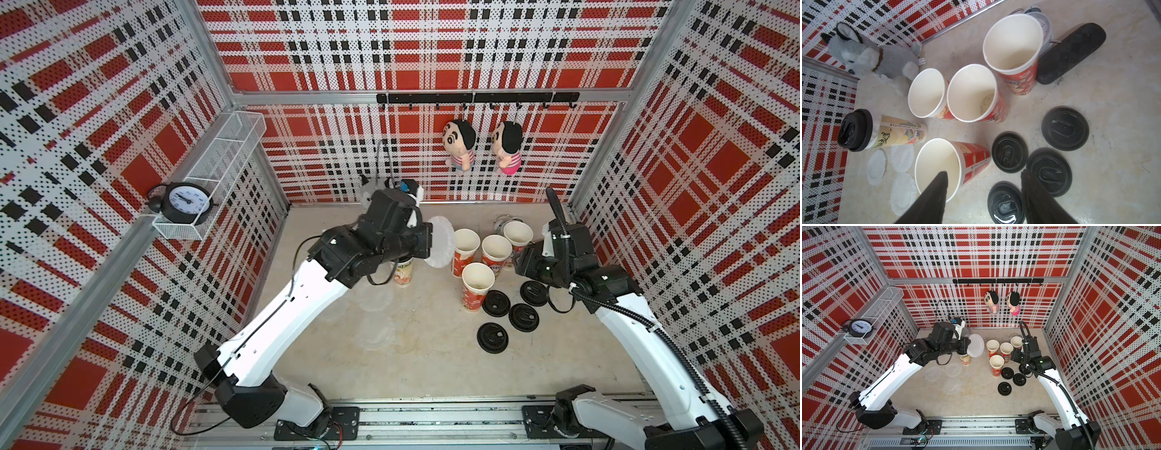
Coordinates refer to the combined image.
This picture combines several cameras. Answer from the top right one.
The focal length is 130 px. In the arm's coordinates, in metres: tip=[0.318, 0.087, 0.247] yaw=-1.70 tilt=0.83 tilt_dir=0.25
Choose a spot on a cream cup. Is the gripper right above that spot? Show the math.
Cream cup: at (898, 131)
Going straight down, the gripper lands at: (1019, 161)
Error right in the picture ~ -0.293 m
Error up in the picture ~ 0.065 m
Picture right, in the arm's axes = (cos(yaw), sin(yaw)) = (cos(-1.70), sin(-1.70)) = (-0.129, -0.992)
Picture up, in the arm's axes = (-sin(yaw), cos(yaw)) = (0.992, -0.129)
Move = error right * picture right + error up * picture up = -0.293 * (-0.129, -0.992) + 0.065 * (0.992, -0.129) = (0.102, 0.282) m
Target = tip + move = (0.318, 0.087) + (0.102, 0.282) = (0.420, 0.369) m
Length of the move = sqrt(0.102**2 + 0.282**2) = 0.300 m
Lined up (within 0.02 m)? 0.300 >= 0.02, so no
